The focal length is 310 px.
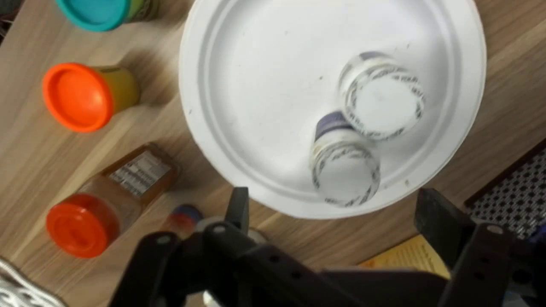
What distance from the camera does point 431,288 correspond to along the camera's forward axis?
0.291ft

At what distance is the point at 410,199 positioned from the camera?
0.275 meters

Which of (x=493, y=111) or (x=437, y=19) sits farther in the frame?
(x=493, y=111)

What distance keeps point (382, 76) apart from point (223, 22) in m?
0.129

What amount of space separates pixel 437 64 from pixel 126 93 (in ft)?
0.770

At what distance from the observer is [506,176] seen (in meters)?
0.243

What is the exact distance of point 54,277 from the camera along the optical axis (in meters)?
0.392

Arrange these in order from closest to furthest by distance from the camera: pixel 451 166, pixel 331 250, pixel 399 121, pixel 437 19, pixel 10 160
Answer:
pixel 399 121, pixel 437 19, pixel 451 166, pixel 331 250, pixel 10 160

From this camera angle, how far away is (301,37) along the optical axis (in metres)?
0.236

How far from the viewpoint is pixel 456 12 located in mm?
198

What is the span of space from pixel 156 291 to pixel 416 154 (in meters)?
0.215

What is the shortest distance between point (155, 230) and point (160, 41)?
0.194m

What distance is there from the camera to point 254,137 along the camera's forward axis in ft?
0.893

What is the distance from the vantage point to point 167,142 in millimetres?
292

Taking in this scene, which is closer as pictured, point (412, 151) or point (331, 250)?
point (412, 151)

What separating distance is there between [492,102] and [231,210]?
0.712ft

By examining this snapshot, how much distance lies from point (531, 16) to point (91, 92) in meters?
0.309

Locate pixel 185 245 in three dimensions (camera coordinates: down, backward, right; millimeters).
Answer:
(32, -112, -32)

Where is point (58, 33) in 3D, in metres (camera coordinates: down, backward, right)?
(-0.105, -0.269, -0.186)

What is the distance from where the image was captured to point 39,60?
0.923ft

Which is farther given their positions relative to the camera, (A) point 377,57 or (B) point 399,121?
(A) point 377,57

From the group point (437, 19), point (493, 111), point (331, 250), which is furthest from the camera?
point (331, 250)

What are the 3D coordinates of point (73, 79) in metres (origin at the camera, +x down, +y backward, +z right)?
(-0.055, -0.227, -0.146)
